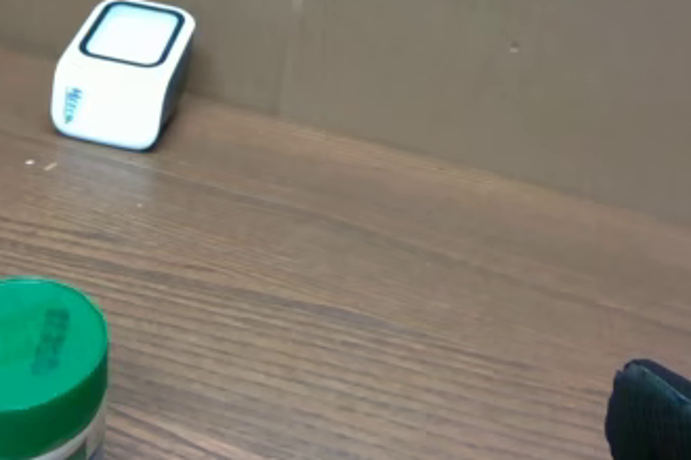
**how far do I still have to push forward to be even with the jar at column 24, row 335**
11.5 cm.

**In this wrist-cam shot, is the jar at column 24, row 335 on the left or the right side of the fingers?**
Left.

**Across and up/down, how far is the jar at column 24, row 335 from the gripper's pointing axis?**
Left 9.2 cm, then down 8.8 cm.

